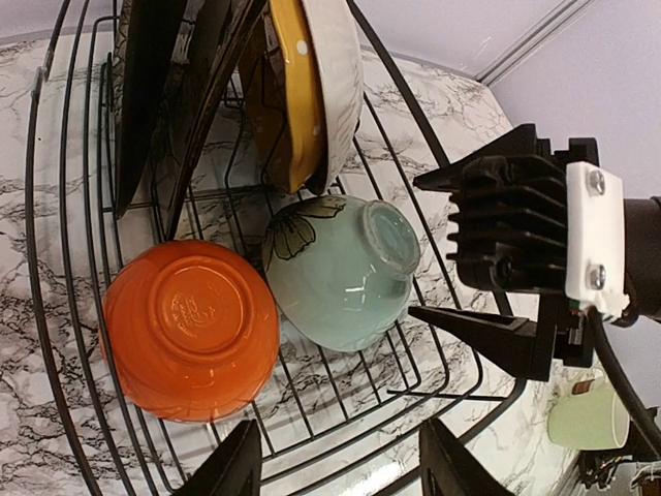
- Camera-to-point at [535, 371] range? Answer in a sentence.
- Relative to the camera, the point at [535, 371] sits at a depth of 12.9 centimeters.
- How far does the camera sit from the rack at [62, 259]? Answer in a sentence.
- The camera sees the rack at [62, 259] at a depth of 19.2 centimeters.
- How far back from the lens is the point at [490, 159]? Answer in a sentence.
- In this image, the depth of the point at [490, 159] is roughly 8.0 centimeters.
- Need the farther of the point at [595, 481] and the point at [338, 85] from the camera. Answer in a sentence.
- Of the point at [595, 481] and the point at [338, 85], the one farther from the camera is the point at [595, 481].
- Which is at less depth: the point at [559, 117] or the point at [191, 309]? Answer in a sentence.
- The point at [559, 117] and the point at [191, 309] differ in depth, and the closer of them is the point at [191, 309].
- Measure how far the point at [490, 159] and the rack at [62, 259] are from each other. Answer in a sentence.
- A straight line from the point at [490, 159] to the rack at [62, 259] would be 25.7 centimeters long.
